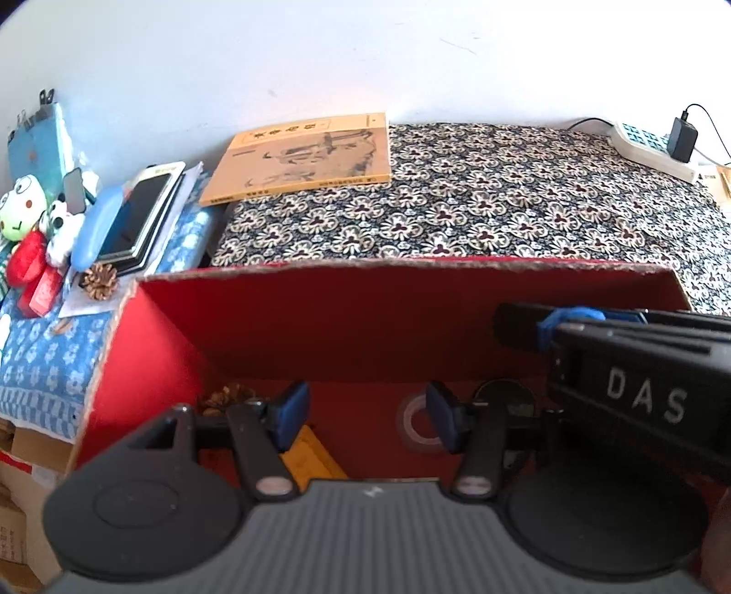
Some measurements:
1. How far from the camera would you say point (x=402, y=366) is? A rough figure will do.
21 centimetres
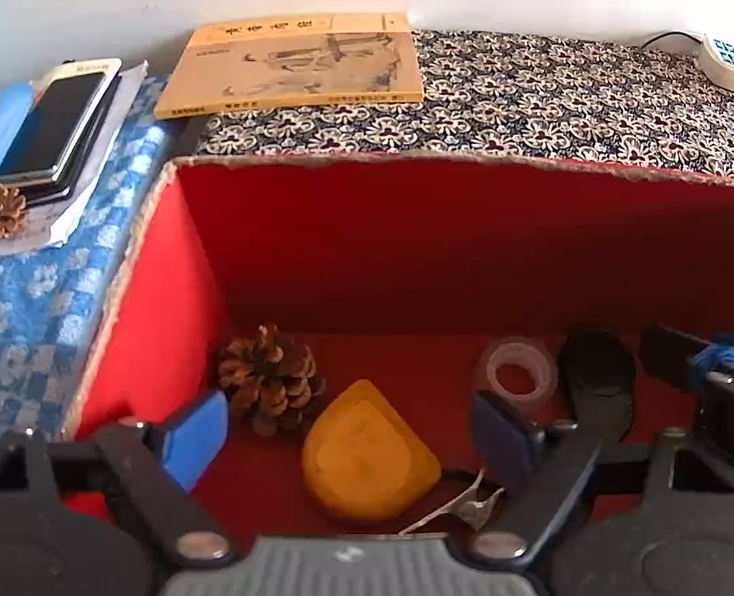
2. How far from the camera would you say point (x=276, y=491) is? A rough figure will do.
23 centimetres
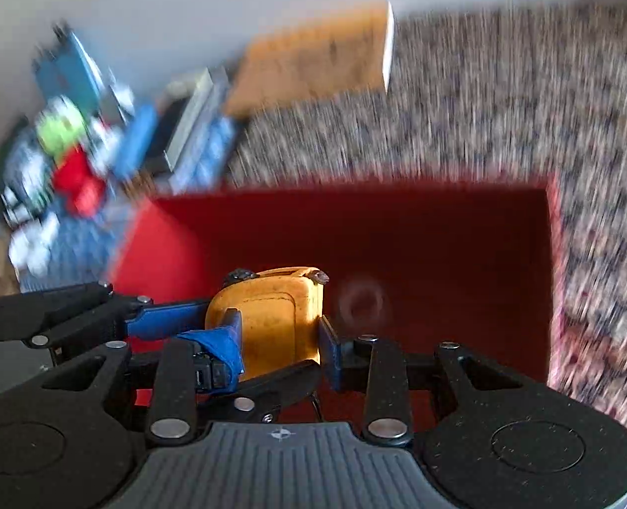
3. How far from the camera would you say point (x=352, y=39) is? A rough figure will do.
44 centimetres
